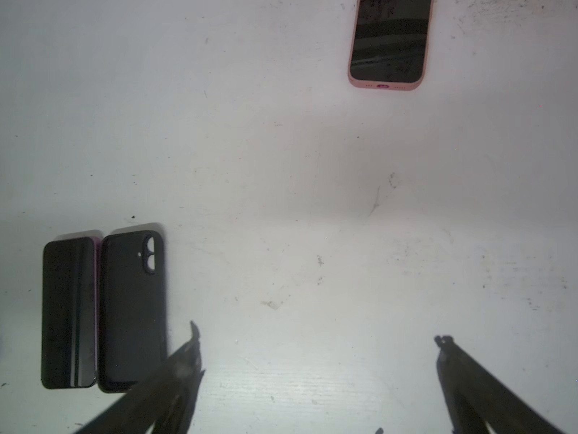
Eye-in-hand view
Would the fingertips stop short of the pink phone case located at [361, 83] with the gripper advancing 10 cm?
Answer:
Yep.
Which side of the pink phone case located at [361, 83] are the gripper jaws on in the image, right or left?
Answer:
Left.
Which horizontal direction, as seen in the wrist camera image, should the black phone case located at [132, 351] be moved so it's aligned with the gripper?
Answer:
Right.
Which way does the pink phone case located at [361, 83] have to go in the picture to reach the black phone case located at [132, 351]? Up or down?
Answer:
Down.
